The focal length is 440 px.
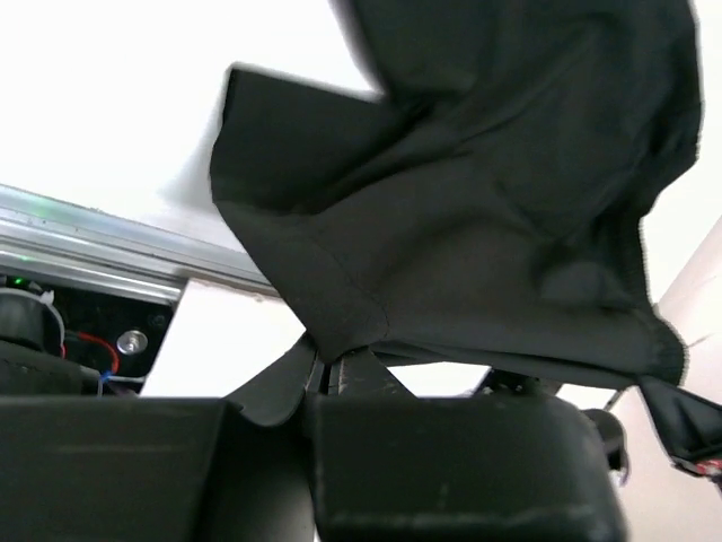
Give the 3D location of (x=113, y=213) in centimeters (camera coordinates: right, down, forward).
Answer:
(-15.8, -4.0, 29.0)

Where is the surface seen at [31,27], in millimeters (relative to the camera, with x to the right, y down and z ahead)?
(-168, -129, 230)

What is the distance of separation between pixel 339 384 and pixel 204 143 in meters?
0.254

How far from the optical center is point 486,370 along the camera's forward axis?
581mm

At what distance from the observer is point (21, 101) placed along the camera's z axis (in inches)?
9.52

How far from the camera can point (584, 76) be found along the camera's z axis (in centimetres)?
36.5

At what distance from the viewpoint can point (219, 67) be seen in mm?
277

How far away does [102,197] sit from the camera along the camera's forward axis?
0.282 metres

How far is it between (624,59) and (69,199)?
430 millimetres

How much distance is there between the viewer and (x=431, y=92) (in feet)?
1.050

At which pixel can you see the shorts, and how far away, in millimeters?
[451, 226], 331 millimeters

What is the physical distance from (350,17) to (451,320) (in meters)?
0.217

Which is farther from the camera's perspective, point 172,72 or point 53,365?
point 172,72

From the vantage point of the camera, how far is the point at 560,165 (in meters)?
0.372

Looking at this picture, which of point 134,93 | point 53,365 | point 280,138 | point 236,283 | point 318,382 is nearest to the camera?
point 318,382

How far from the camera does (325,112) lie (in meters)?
0.304

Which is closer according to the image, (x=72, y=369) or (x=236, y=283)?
(x=72, y=369)

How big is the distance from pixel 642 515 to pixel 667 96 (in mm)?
711
